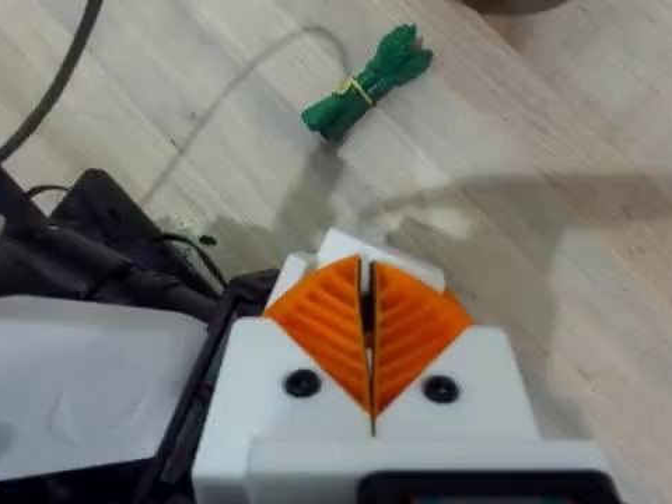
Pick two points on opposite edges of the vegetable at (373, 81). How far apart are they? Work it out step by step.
Actual size ≈ 9.5 cm
Opposite edges: (319, 132), (419, 39)
Size in pixels = √((419 - 319)² + (132 - 39)²) = 137 px
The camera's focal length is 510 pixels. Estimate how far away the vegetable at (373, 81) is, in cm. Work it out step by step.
Distance = focal length · actual size / size in pixels = 510 · 9.5 / 137 = 35.4 cm
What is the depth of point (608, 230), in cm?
34.8
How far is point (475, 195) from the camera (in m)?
0.36
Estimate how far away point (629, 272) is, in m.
0.35
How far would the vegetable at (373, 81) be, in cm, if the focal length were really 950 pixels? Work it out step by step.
Distance = focal length · actual size / size in pixels = 950 · 9.5 / 137 = 65.9 cm
